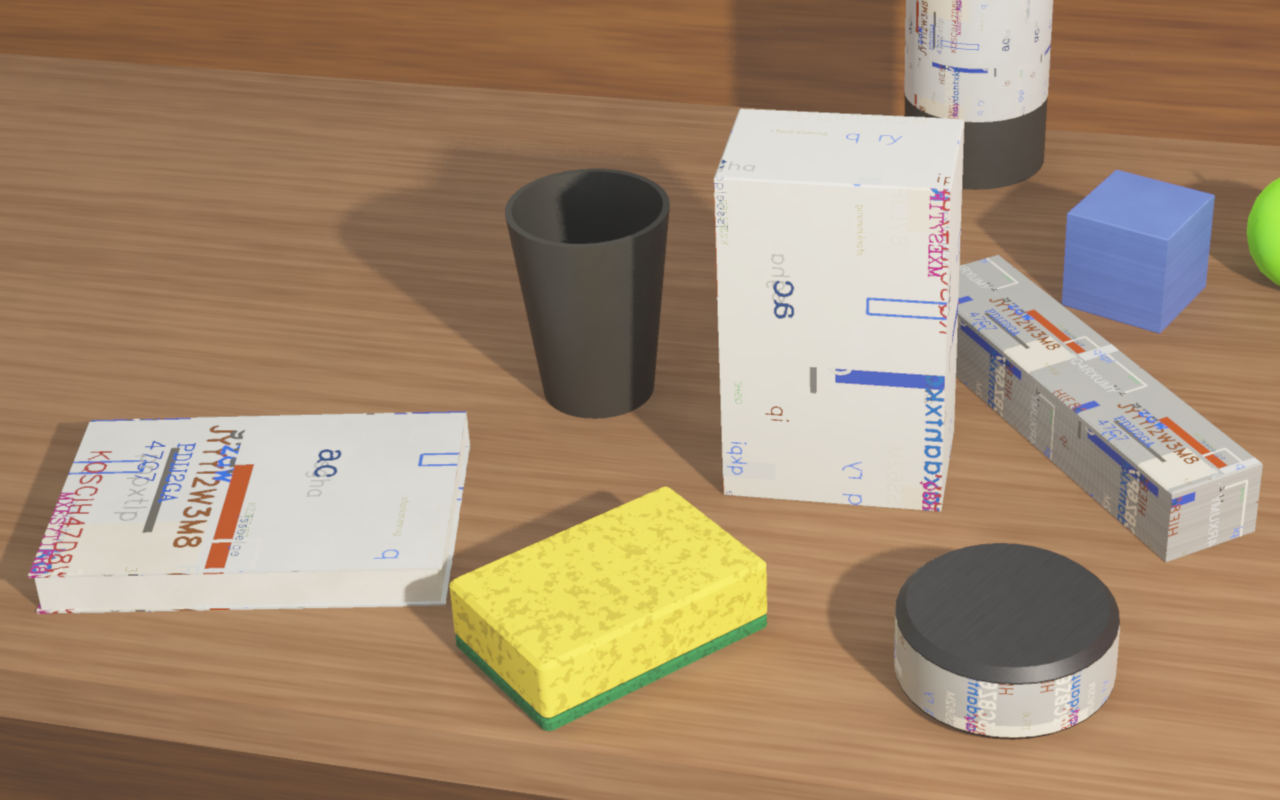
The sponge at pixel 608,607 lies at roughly 91.2 centimeters from the camera.
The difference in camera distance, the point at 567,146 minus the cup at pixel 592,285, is 28.2 centimeters.
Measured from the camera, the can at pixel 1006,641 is 88.0 centimeters away.
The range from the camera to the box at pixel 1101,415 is 100.3 centimeters.
